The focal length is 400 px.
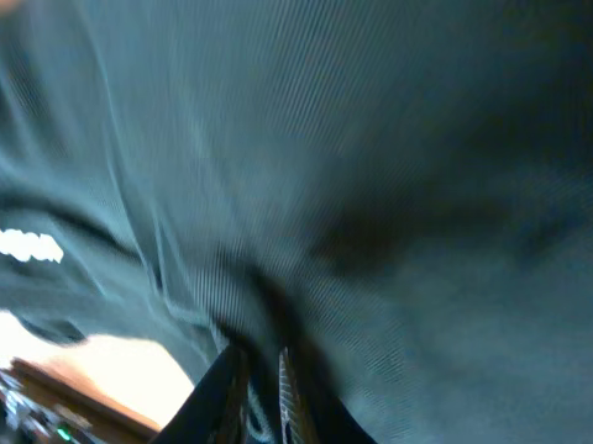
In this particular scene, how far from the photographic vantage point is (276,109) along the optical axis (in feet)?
0.302

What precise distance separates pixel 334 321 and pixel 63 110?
106 millimetres

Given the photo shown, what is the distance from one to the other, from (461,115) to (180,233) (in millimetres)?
86

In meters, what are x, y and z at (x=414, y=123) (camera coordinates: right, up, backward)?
(0.023, 0.019, -0.082)

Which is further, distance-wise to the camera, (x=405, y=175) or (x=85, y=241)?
(x=85, y=241)

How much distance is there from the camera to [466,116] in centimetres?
7.7

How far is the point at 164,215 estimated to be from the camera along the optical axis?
125mm

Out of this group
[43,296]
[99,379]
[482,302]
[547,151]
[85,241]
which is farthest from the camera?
[99,379]

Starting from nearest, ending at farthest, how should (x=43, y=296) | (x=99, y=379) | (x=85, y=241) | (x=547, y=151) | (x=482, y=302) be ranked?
(x=547, y=151)
(x=482, y=302)
(x=85, y=241)
(x=43, y=296)
(x=99, y=379)

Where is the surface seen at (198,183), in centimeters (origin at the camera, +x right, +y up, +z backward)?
(-2.9, 1.1, -11.4)

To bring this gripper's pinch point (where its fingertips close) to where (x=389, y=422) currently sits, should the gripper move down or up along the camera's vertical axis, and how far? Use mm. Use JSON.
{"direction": "down", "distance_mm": 32}

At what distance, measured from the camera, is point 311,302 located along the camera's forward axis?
11.7cm

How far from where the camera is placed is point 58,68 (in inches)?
4.46

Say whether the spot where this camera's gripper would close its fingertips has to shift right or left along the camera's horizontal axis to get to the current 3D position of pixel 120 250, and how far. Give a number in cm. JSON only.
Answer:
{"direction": "left", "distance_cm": 6.1}

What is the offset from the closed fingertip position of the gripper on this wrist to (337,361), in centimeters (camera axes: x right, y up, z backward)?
(2.1, -1.0, -3.3)

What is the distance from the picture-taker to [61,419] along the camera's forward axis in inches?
14.25

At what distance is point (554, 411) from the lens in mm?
109

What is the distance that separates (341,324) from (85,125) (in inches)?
3.93

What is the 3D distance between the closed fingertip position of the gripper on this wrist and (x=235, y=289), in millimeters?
34

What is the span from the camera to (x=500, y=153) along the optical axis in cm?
7.9

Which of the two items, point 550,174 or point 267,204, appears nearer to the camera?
point 550,174

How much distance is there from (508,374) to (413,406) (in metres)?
0.032

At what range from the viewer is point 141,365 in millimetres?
265

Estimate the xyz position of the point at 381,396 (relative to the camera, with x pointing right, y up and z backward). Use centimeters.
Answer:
(2.6, -5.5, -12.9)

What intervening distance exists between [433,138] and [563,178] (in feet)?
0.079

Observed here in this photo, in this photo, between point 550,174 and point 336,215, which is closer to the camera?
point 550,174
